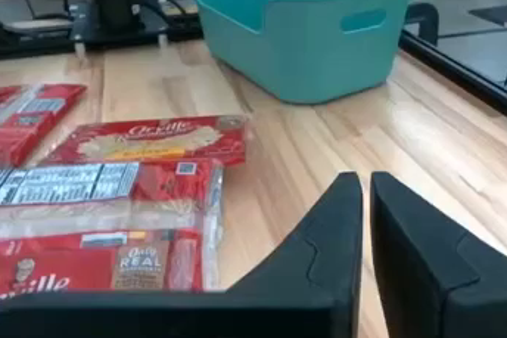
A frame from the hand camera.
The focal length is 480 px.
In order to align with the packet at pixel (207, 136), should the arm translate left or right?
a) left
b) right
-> a
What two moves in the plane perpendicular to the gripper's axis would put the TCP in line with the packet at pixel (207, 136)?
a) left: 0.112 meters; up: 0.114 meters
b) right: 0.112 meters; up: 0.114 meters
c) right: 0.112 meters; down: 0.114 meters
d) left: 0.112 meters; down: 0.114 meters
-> d
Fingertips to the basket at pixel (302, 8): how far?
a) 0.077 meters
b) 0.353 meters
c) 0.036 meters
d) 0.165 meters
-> b
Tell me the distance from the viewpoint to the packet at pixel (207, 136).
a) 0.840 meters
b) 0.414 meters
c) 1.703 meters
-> b
